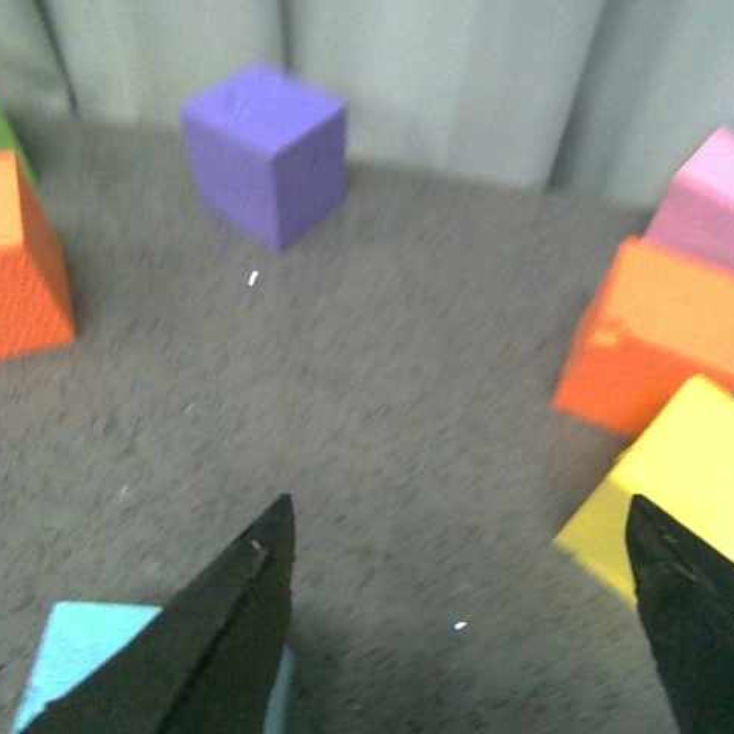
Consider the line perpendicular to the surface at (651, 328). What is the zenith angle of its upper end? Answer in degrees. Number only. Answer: 0
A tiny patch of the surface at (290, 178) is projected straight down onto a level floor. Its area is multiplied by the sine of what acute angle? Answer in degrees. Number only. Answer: 6
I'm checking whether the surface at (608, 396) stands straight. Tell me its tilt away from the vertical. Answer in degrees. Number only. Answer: 5
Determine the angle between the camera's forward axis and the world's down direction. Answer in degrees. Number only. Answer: 37
